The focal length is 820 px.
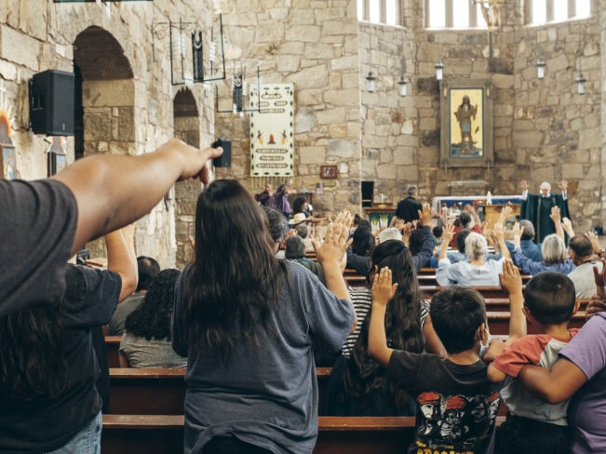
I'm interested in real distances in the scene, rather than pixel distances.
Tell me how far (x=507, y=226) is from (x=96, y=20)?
25.8ft

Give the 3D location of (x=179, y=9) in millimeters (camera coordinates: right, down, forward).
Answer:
(-1505, -2640, 9939)

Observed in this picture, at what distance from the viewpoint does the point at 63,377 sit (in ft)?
6.28

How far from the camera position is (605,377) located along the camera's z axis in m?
2.00

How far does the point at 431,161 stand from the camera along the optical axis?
16889 mm

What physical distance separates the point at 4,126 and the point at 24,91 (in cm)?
37

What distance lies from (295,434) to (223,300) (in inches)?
14.4

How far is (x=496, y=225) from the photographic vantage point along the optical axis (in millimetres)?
5047

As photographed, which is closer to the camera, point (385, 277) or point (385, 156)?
point (385, 277)

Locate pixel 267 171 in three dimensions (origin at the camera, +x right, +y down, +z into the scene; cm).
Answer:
(-61, -95, 1410)

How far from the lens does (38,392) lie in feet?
6.13

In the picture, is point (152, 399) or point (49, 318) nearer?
point (49, 318)

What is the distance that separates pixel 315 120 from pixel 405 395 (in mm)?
11904

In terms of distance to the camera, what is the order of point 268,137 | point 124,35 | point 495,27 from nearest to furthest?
1. point 124,35
2. point 268,137
3. point 495,27

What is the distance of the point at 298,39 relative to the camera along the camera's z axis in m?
14.1

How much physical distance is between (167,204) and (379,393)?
22.9 feet

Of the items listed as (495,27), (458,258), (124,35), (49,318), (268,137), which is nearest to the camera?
(49,318)

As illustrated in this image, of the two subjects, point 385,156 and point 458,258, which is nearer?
point 458,258

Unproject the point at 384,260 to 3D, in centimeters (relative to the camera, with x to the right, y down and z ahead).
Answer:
(28, 12, 286)

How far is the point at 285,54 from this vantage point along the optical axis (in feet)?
46.5

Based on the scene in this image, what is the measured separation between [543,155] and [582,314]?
13.4 metres

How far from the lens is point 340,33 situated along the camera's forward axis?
46.3 feet

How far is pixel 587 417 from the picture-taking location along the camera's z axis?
6.70 feet
